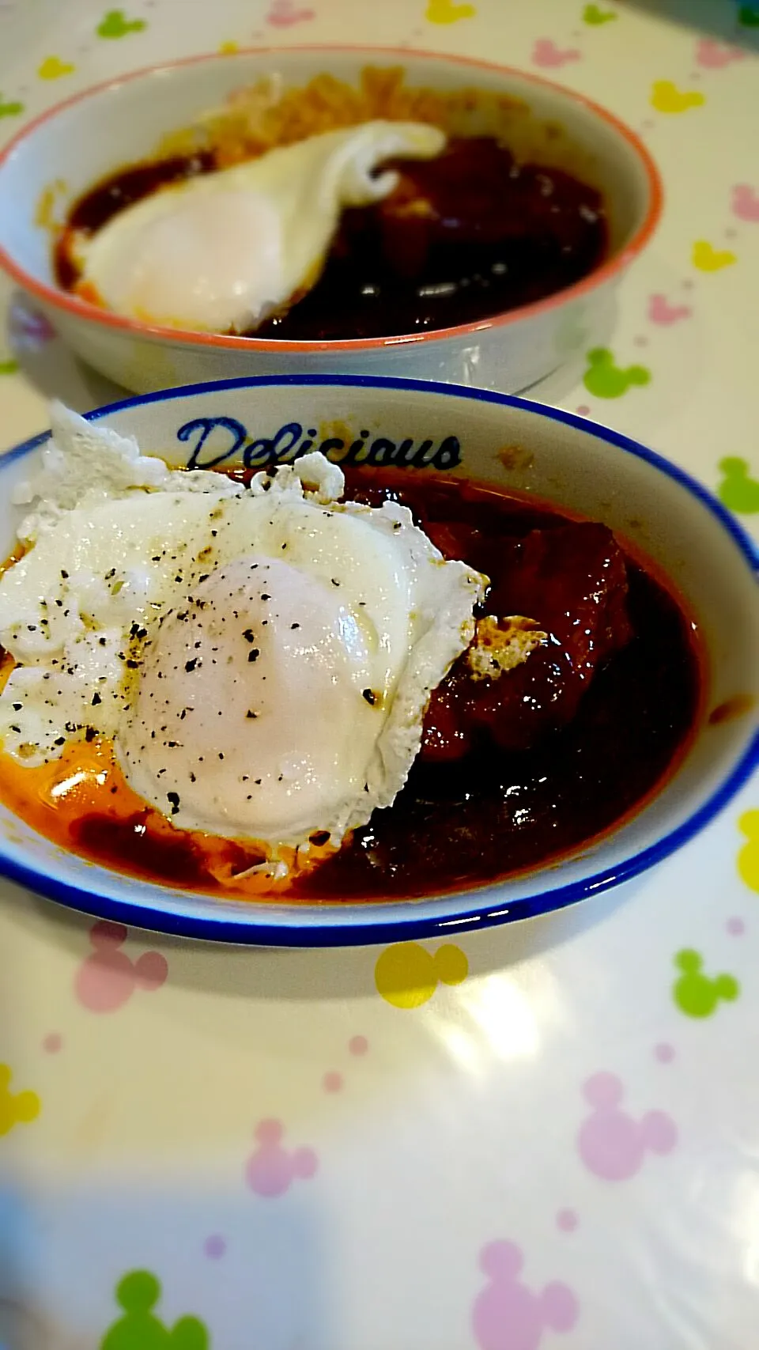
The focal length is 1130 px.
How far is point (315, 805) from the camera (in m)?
0.231
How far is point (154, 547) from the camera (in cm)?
25.6
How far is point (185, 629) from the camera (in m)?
0.245
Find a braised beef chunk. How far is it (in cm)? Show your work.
Position in the image: (560, 663)
Endpoints: (455, 758), (609, 531)
Apparent size = sqrt((609 - 455)**2 + (758 - 531)**2) = 274 px
Actual size ~ 5.8 cm
Distance from the camera = focal length * actual size / apparent size = 1130 * 5.8 / 274 = 23.9 cm
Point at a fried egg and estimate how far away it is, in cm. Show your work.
Position in the image: (242, 230)
Endpoints: (99, 297), (442, 133)
Apparent size = sqrt((442 - 99)**2 + (297 - 133)**2) = 380 px
Actual size ~ 11.9 cm
Distance from the camera = focal length * actual size / apparent size = 1130 * 11.9 / 380 = 35.4 cm
